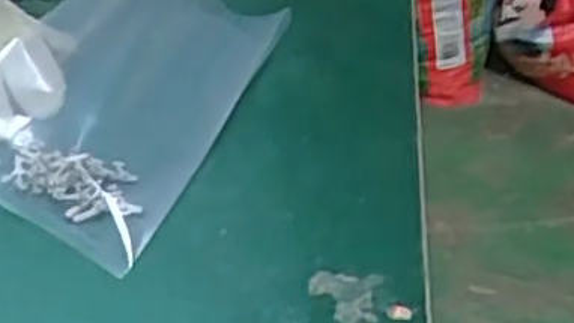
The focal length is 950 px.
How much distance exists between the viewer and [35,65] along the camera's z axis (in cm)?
52.9

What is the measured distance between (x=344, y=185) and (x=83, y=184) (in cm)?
13.8

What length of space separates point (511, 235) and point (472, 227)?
0.063 metres

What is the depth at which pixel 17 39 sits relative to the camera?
0.536m

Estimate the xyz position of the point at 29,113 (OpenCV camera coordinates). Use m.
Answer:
(-0.143, -0.026, 0.515)

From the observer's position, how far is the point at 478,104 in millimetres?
1833

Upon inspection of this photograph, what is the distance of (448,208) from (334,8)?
987mm

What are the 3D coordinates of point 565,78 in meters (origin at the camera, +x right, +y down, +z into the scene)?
(0.501, -0.154, 1.846)

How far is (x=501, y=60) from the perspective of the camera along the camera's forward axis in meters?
1.879

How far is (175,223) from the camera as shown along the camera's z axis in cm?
47.5

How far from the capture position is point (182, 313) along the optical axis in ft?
1.428

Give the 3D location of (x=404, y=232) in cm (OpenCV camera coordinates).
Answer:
(5.6, 3.4, 48.8)

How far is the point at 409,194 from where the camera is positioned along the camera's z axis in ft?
1.680

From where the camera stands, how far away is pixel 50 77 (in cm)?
52.6

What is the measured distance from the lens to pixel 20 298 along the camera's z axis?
43.1cm
